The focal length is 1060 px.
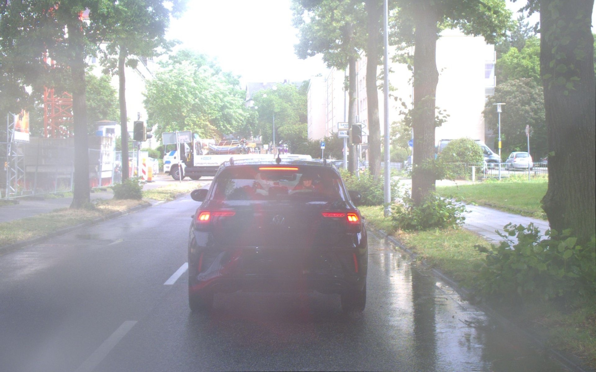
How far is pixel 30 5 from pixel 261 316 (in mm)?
21533

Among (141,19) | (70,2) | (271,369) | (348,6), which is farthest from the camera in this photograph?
(348,6)

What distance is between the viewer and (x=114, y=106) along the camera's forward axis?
7549 cm

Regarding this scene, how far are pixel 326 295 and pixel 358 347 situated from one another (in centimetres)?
56

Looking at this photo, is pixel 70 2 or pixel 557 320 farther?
pixel 70 2

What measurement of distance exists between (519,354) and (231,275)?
275cm

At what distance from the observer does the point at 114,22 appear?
28.5 meters

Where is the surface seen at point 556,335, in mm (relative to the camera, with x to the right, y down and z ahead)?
(2199, 1284, 8973)

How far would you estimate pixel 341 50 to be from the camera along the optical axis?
161 ft

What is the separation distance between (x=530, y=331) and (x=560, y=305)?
0.36m

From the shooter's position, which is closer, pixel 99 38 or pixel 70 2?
pixel 70 2

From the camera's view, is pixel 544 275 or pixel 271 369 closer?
pixel 271 369

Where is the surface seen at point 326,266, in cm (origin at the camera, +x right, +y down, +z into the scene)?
(28, 77, 981)

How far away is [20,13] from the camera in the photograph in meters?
31.9

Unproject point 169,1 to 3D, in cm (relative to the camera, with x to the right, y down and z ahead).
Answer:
(-351, -499, 2952)

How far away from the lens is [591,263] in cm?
974

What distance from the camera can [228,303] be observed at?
384 inches

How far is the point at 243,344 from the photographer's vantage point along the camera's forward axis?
976 cm

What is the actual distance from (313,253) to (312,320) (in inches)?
23.9

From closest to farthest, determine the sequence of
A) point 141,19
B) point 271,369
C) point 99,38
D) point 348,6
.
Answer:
1. point 271,369
2. point 99,38
3. point 141,19
4. point 348,6

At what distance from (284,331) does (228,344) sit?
0.52 meters

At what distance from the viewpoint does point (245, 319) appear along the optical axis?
31.9 ft

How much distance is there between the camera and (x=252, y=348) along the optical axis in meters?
9.33
